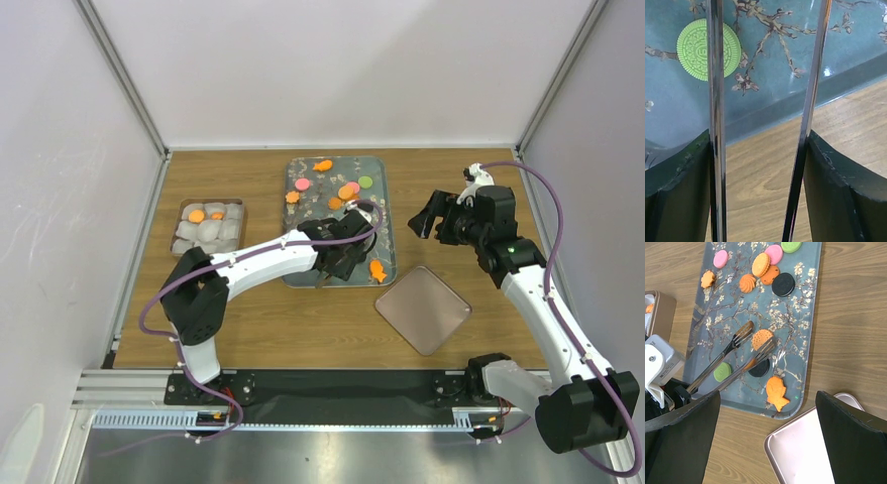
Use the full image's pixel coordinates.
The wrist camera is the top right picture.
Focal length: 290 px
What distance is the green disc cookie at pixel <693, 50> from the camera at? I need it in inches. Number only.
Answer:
7.9
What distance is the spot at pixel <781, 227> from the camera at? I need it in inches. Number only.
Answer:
10.9
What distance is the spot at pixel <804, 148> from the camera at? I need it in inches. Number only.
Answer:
5.3
